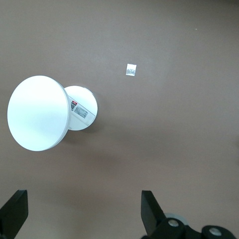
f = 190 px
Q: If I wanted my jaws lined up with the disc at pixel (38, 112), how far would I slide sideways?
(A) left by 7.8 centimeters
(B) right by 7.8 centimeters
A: (A) left by 7.8 centimeters
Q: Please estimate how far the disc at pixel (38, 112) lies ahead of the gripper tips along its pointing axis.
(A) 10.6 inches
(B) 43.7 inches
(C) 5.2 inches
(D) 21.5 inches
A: (C) 5.2 inches
